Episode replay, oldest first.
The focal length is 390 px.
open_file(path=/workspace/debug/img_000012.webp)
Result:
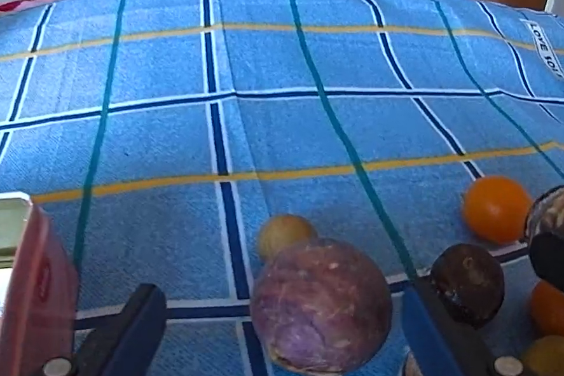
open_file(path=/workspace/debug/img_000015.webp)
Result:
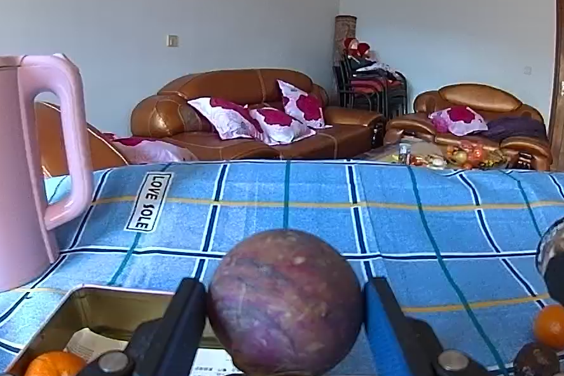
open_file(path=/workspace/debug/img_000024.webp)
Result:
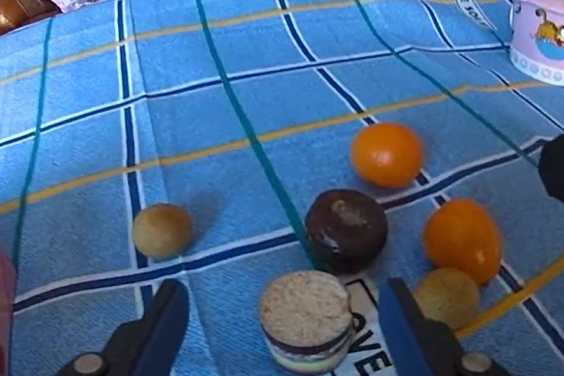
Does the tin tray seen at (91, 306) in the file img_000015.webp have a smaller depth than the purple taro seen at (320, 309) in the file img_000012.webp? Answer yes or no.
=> no
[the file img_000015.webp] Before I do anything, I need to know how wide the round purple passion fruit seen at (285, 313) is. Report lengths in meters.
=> 0.044
